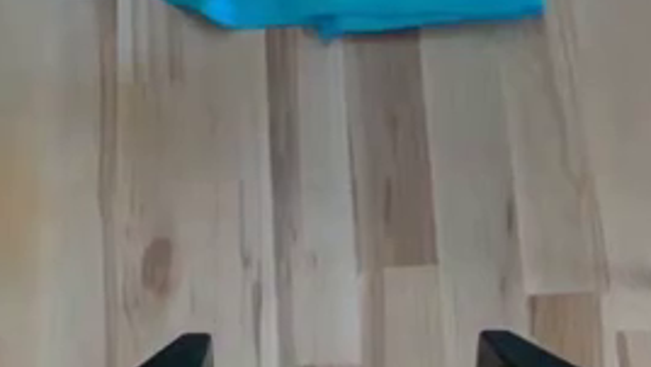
> What's the depth of the spot at (523, 290) in this frame?
The spot at (523, 290) sits about 16.6 inches away.
> What's the distance from my viewpoint to the spot at (409, 164)?
The spot at (409, 164) sits about 17.3 inches away.
> Check whether the distance from the camera to the spot at (93, 134) exceeds 8 inches. (Y/N)
Y
